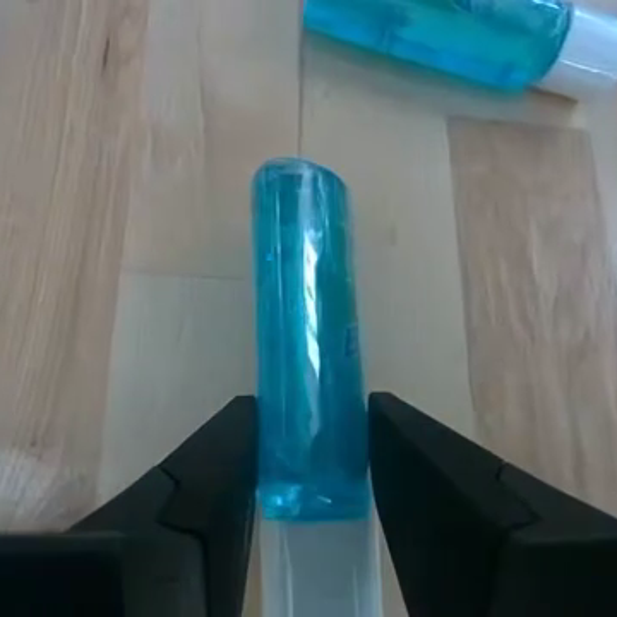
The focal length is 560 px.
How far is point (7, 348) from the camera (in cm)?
12.3
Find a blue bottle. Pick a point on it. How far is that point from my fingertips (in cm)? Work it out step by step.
Where the fingertips would meet: pixel (317, 411), depth ≈ 11.0 cm
Blue bottle: pixel (311, 326), depth ≈ 10.3 cm
Forward = object depth − fingertip depth = 10.3 − 11.0 = -0.7 cm
Right of the fingertips ≈ -0.2 cm
Down from the fingertips ≈ -1.7 cm
Total distance = √(forward² + right² + down²) = √((-0.7)² + (-0.2)² + (-1.7)²) = 1.8 cm
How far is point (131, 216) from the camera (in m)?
0.14
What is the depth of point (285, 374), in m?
0.10
